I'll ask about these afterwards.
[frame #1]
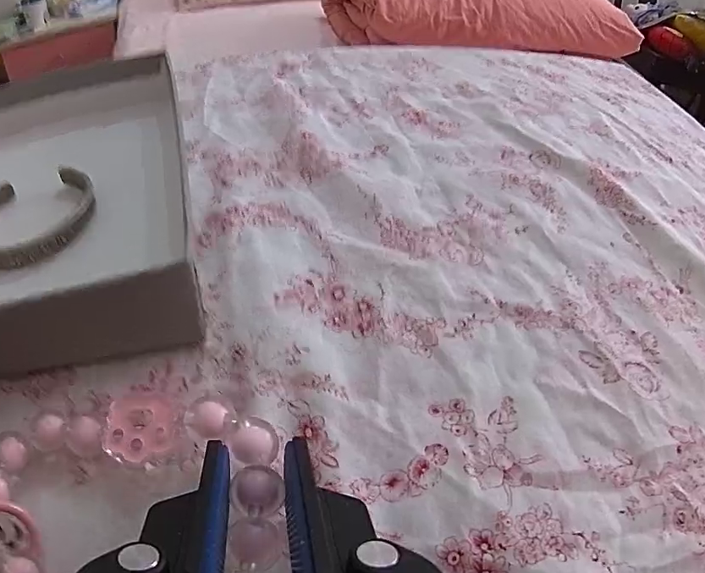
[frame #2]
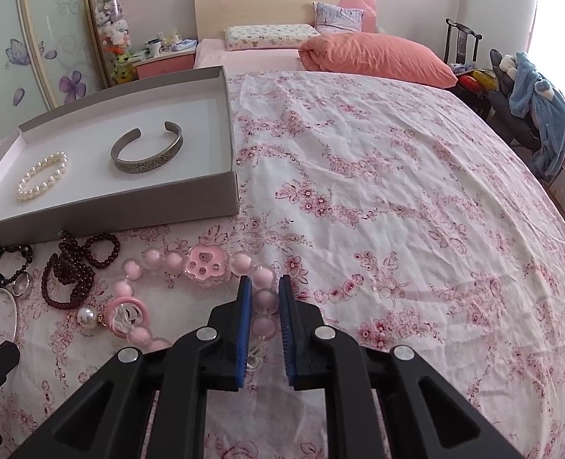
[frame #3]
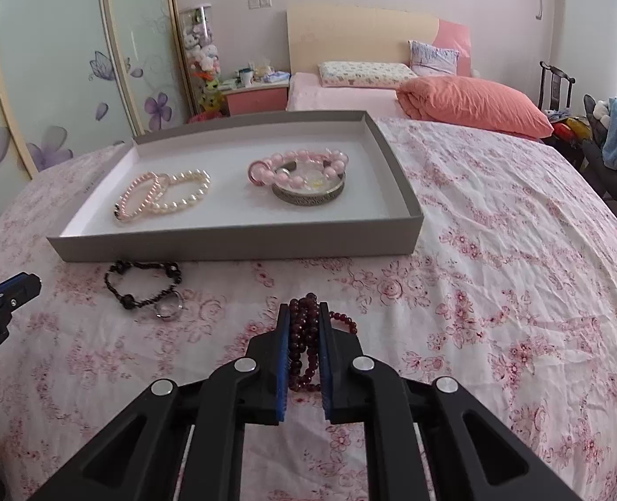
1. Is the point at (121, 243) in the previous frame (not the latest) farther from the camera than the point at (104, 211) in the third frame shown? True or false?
false
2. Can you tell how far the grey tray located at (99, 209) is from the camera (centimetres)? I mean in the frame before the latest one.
12.4 centimeters
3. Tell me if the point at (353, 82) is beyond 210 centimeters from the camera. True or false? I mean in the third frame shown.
false
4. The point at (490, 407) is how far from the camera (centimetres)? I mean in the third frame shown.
10.6 centimeters
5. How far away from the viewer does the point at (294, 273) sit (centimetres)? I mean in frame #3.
18.0 centimeters
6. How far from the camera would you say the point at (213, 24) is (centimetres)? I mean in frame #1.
134.7 centimeters
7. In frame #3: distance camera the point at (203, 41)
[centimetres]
144.1 centimeters
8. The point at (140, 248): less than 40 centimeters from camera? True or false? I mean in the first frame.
true
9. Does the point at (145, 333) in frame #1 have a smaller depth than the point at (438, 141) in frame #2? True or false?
true
